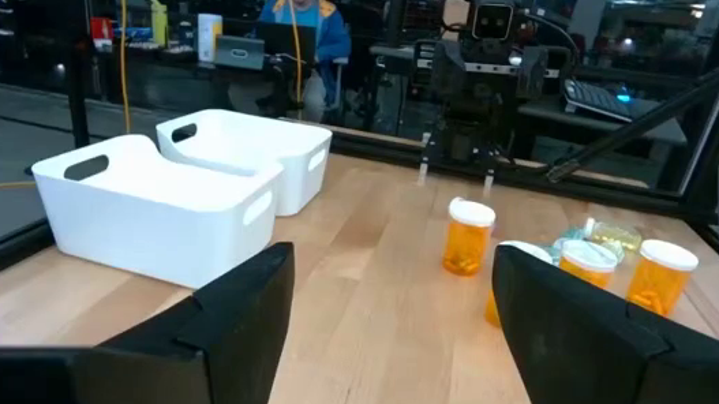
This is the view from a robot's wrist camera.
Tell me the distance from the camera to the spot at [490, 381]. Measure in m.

about 0.33 meters

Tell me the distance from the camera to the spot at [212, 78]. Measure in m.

about 2.16 meters

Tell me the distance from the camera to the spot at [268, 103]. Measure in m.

about 2.29 meters

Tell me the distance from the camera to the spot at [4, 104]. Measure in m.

about 3.80 meters

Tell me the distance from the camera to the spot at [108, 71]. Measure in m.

about 3.30 meters

